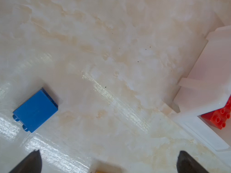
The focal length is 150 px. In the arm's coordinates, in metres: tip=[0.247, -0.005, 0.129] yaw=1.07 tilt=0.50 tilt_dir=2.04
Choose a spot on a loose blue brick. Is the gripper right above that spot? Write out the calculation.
Loose blue brick: at (35, 110)
Where the gripper would land: (81, 104)
Offset right in the picture: about -0.055 m
Offset up in the picture: about 0.003 m
Picture right, in the arm's axes = (cos(yaw), sin(yaw)) = (cos(1.07), sin(1.07)) = (0.480, 0.877)
Picture up, in the arm's axes = (-sin(yaw), cos(yaw)) = (-0.877, 0.480)
Move = offset right * picture right + offset up * picture up = -0.055 * (0.480, 0.877) + 0.003 * (-0.877, 0.480) = (-0.029, -0.047) m
Target = tip + move = (0.247, -0.005) + (-0.029, -0.047) = (0.218, -0.052) m
Length of the move = sqrt((-0.029)^2 + (-0.047)^2) = 0.055 m
Lined up (within 0.02 m)? 0.055 >= 0.02, so no
